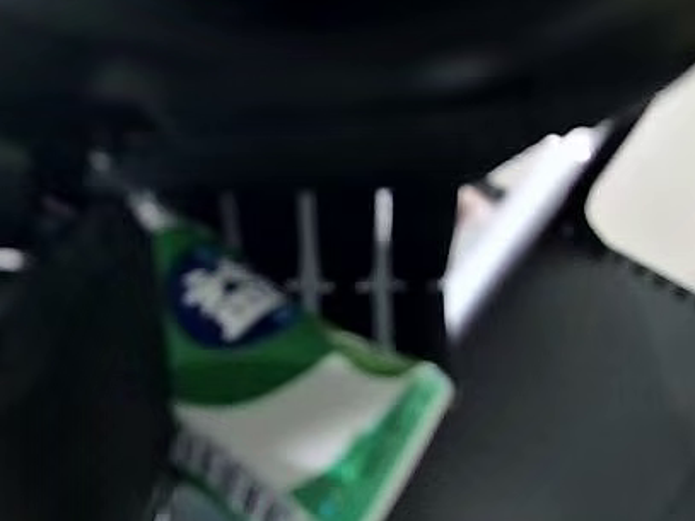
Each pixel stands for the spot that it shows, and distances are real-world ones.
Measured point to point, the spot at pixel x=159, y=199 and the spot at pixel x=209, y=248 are 1.3 centimeters apart.
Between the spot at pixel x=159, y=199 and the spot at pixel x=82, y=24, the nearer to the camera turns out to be the spot at pixel x=82, y=24.
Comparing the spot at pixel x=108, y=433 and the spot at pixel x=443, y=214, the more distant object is the spot at pixel x=443, y=214.
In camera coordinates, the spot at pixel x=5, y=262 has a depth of 6.3 centimeters.
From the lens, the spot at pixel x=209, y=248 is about 9.8 centimeters away.
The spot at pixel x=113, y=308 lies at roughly 7.0 centimeters from the camera.
